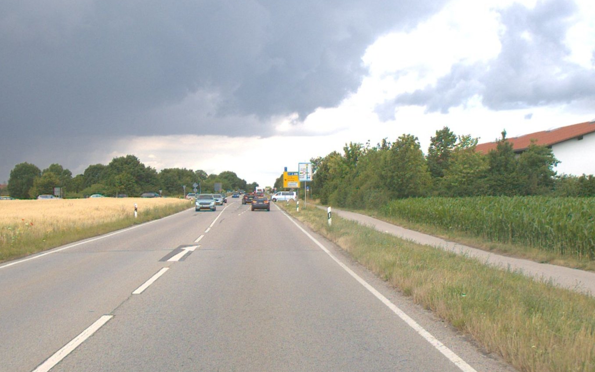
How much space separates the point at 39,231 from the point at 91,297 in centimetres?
1496

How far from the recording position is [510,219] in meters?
26.0

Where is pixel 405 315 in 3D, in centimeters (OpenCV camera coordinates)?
(140, 161, 924)

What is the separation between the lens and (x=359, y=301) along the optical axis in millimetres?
10468

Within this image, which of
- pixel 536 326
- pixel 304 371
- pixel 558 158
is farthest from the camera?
pixel 558 158

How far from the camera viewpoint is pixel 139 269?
14768 mm

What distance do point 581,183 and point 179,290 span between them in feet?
194

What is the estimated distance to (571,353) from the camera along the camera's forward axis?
600 cm

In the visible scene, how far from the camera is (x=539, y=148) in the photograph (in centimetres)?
6564

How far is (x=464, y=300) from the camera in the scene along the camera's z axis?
873 cm

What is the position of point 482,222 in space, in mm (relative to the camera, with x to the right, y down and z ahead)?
(7580, 1442, 29369)

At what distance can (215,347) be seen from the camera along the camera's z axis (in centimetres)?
717

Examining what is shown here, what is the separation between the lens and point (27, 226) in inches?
925

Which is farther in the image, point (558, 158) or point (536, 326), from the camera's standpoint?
point (558, 158)

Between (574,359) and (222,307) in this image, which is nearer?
(574,359)

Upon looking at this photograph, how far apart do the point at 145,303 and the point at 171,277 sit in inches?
126

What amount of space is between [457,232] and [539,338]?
24.8m

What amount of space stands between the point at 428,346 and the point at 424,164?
214ft

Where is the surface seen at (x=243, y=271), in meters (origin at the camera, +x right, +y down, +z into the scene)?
(-1.10, 1.64, 14.27)

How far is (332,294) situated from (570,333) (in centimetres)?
485

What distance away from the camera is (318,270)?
14705mm

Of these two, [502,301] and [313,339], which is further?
[502,301]

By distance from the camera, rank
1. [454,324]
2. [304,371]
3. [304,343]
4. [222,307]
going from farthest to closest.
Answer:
1. [222,307]
2. [454,324]
3. [304,343]
4. [304,371]
